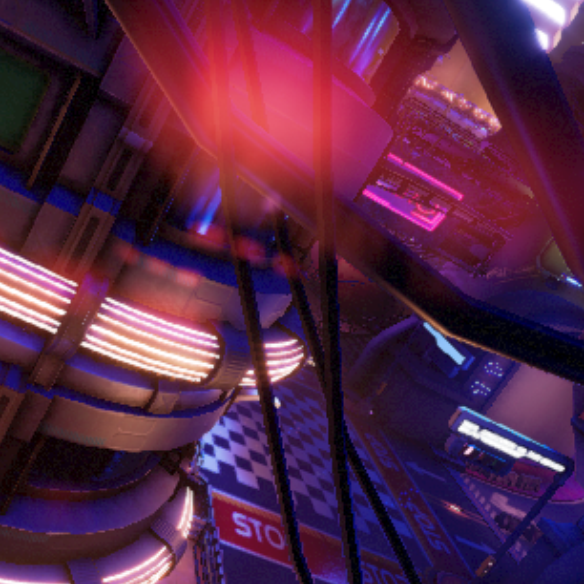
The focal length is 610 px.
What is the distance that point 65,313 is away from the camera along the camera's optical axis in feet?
23.3

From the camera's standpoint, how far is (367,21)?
8563mm

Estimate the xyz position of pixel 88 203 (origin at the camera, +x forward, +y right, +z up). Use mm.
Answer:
(6940, -2440, 1062)

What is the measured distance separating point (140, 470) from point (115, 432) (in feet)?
8.86

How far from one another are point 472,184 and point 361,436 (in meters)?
15.2

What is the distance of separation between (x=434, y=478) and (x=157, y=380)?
102ft

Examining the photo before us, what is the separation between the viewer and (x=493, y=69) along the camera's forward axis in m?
1.28

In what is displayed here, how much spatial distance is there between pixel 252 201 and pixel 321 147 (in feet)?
25.9

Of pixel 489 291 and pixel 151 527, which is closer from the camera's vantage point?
pixel 151 527

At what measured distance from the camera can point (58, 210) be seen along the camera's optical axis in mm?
7034

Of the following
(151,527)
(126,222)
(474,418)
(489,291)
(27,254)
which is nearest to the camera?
(27,254)

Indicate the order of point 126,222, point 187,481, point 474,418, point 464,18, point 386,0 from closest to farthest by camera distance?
point 464,18 < point 126,222 < point 386,0 < point 187,481 < point 474,418

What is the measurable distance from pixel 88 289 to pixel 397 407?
34.0 m

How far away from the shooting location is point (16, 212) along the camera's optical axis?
7044 millimetres

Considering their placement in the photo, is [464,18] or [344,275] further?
[344,275]

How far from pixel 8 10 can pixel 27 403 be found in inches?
194

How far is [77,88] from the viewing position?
684 cm

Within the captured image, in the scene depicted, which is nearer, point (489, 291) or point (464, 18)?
point (464, 18)

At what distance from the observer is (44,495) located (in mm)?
9340

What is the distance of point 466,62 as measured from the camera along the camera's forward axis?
57.5 meters

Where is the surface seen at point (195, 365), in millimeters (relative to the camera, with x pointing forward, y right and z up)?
(8082, -1326, -965)

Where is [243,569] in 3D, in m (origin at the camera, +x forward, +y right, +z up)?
(20.08, -1.71, -8.86)

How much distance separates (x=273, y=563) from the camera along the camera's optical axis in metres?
21.3
